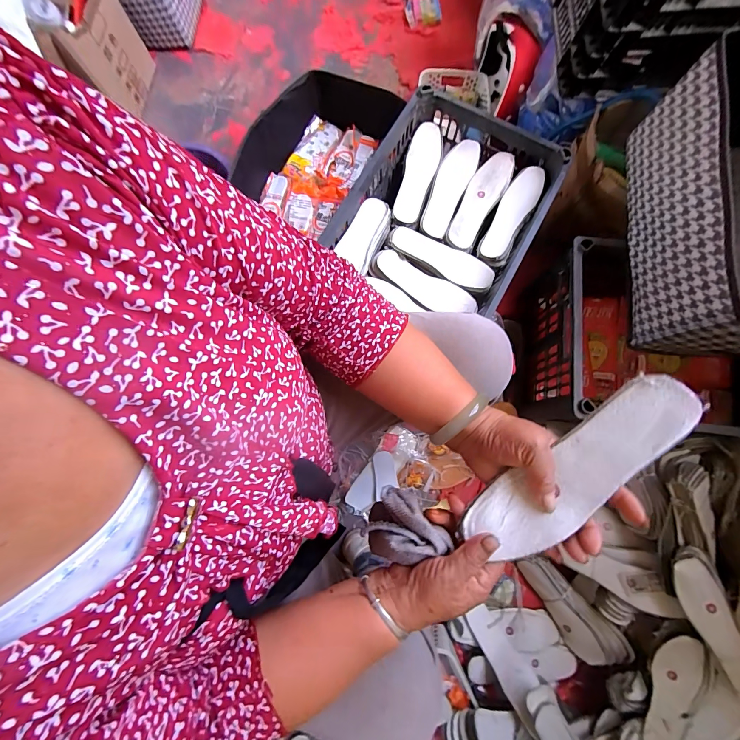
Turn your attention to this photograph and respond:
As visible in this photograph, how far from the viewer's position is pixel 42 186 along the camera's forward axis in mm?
142

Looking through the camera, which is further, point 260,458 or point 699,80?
point 699,80

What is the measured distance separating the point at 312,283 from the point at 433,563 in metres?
0.276

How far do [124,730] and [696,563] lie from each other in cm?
83.5

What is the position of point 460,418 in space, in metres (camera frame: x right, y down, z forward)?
(0.087, 0.047, 0.322)

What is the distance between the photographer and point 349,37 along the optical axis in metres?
1.118

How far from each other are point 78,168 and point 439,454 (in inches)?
30.07

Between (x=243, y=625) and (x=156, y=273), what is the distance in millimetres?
321

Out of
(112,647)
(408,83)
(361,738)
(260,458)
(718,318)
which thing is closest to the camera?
(112,647)

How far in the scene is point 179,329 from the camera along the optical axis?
0.633 ft

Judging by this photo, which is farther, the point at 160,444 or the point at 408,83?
the point at 408,83

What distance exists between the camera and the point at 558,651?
708mm

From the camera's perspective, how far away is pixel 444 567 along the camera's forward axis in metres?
0.294

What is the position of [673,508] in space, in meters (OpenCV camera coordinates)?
(0.565, 0.258, 0.619)

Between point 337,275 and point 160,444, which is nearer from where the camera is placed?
point 160,444

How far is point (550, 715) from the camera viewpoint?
0.593 metres

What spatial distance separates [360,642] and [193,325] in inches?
11.57

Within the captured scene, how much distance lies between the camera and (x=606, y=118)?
692 mm

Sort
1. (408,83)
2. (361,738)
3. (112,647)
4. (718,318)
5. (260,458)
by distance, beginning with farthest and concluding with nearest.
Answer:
(408,83) → (718,318) → (361,738) → (260,458) → (112,647)

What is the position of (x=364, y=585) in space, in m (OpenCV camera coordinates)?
(-0.006, 0.210, 0.324)

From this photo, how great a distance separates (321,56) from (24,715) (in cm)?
145.7

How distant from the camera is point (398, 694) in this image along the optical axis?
1.073ft

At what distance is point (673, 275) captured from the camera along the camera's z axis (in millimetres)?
498
